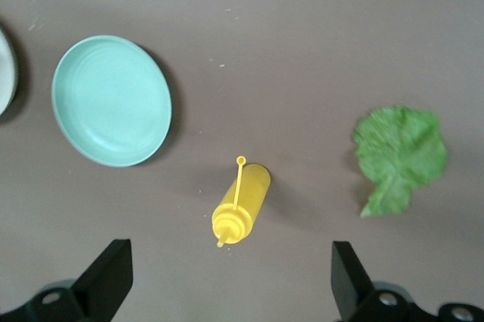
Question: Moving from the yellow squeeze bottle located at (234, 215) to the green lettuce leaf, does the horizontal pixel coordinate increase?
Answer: Yes

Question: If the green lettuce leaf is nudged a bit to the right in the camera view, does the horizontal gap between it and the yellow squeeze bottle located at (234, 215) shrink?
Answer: No

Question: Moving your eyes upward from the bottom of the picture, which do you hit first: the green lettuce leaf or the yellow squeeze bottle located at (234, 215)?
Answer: The yellow squeeze bottle

